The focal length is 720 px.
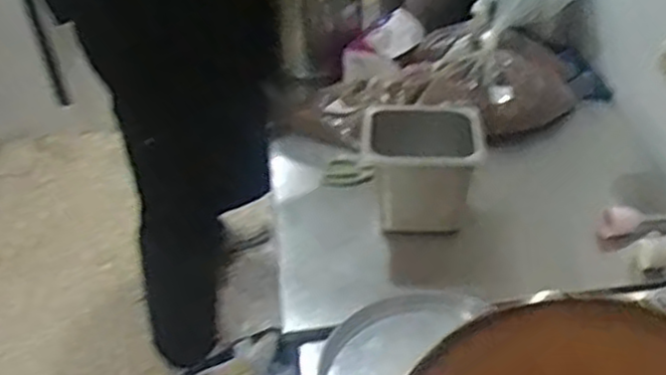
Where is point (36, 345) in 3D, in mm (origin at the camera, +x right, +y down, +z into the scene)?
(-723, 402, 1960)

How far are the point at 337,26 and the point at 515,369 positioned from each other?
4.287 feet

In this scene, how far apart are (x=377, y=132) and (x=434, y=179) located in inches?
4.22

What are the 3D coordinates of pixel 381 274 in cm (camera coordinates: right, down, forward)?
(7.1, 11.8, 98.1)

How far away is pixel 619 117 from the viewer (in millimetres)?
1413

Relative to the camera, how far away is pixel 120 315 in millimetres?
2041

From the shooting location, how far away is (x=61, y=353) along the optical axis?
1938mm

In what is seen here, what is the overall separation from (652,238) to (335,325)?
1.549 ft

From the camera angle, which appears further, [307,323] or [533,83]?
[533,83]

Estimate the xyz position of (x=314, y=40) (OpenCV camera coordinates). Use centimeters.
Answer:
(-2.6, -30.2, 153.3)

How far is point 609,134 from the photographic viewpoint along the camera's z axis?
1387 mm

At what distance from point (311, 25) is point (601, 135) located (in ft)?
2.054

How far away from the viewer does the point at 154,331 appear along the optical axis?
199.4 centimetres

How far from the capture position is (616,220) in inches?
41.76

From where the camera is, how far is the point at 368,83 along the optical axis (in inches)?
53.91

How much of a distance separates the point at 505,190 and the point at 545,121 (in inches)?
8.78

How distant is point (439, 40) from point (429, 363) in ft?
4.054

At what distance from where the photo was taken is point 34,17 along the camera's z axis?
7.630 ft

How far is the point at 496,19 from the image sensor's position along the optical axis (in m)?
1.386
